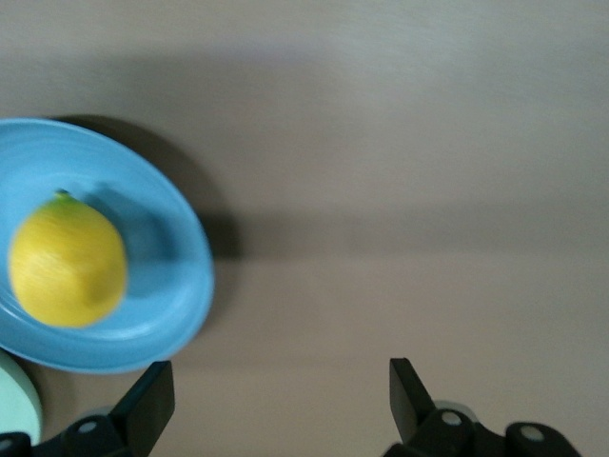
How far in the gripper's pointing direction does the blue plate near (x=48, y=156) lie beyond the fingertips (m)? 0.087 m forward.
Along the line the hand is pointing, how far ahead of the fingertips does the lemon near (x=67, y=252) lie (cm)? Still 5.8 cm.
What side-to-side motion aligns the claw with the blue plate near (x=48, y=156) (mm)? It comes to 157 mm left.
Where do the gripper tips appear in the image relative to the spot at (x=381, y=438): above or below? The gripper tips appear above the spot at (x=381, y=438) in the image.
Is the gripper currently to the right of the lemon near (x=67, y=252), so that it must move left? yes
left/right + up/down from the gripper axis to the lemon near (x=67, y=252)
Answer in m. Go 0.130 m left and 0.040 m up.
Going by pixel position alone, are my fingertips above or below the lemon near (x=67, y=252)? The fingertips appear below the lemon near (x=67, y=252) in the image.
